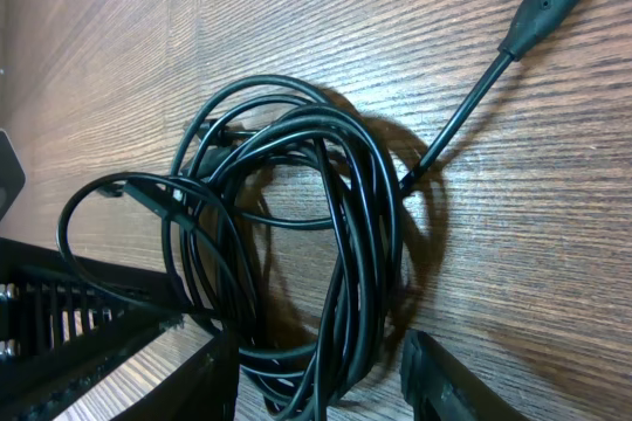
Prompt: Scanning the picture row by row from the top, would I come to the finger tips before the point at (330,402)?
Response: Yes.

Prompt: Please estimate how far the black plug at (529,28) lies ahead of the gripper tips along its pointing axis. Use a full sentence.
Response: Ignoring sideways offset, the black plug at (529,28) is ahead of the fingertips along the gripper's axis by 0.033 metres.

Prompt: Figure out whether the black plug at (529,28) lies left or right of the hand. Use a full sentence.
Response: The side of the gripper that the black plug at (529,28) is on is the right.

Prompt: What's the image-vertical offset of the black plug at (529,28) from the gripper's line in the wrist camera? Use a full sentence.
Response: In the eye-in-hand camera, the up/down gap between the gripper's aim and the black plug at (529,28) is 0.073 metres up.

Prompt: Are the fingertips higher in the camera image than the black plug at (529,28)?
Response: No.

